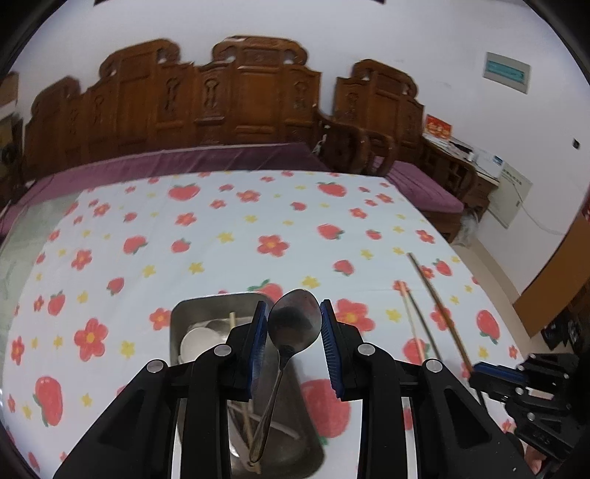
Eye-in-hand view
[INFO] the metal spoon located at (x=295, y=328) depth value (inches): 4.3
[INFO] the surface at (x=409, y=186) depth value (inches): 36.7
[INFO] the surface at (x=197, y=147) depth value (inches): 40.3
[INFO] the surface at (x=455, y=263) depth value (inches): 17.4
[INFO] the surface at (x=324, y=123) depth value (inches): 39.4
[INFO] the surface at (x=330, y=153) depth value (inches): 37.5
